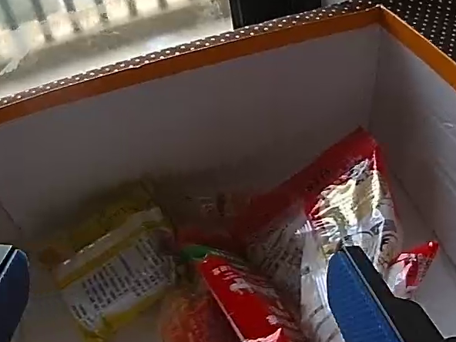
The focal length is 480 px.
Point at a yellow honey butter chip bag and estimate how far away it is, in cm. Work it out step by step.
Pixel: (112, 266)
Endpoints: (64, 301), (171, 229)
Size in pixels = sqrt((171 - 64)^2 + (301 - 229)^2) = 129 px
Physical size ≈ 7.8 cm
Depth = focal length * physical size / size in pixels = 480 * 7.8 / 129 = 29.0 cm
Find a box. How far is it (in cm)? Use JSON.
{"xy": [246, 105], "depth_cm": 30.2}
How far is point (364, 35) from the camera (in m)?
0.288
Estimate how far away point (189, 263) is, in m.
0.264
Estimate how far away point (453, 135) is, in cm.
23.8
